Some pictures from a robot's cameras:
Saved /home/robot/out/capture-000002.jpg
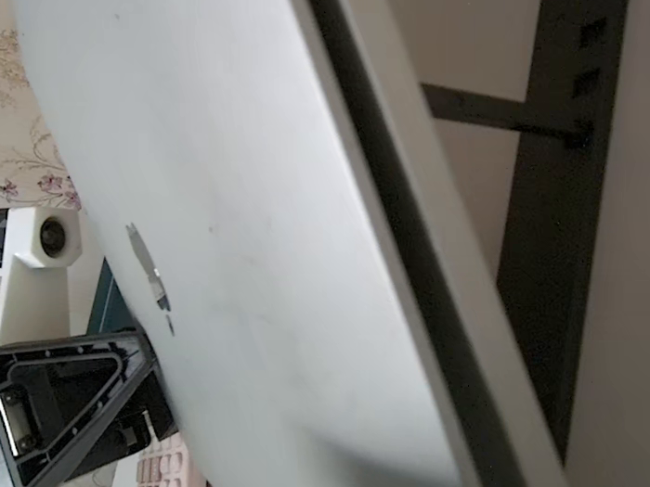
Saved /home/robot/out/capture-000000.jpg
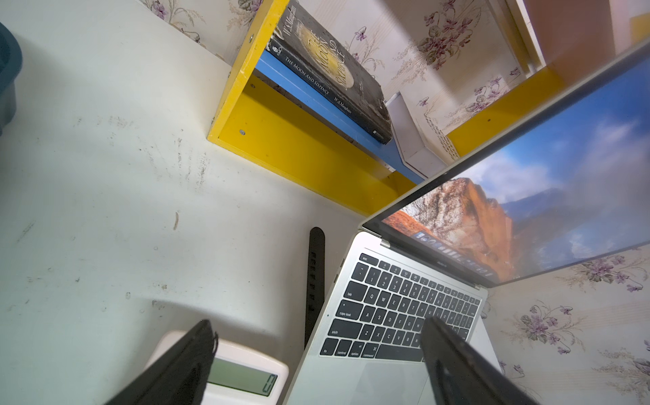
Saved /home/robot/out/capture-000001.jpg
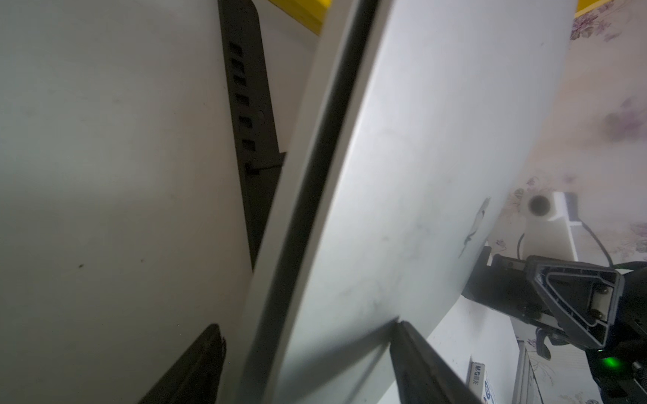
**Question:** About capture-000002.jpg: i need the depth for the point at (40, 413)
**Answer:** 29.5 cm.

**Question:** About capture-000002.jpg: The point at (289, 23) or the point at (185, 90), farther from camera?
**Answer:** The point at (185, 90).

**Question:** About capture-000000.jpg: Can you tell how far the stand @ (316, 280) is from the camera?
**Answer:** 33.5 cm.

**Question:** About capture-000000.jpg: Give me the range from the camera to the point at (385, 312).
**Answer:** 24.8 cm.

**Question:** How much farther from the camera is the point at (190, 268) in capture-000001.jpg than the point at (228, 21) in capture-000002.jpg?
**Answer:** 3.4 cm.

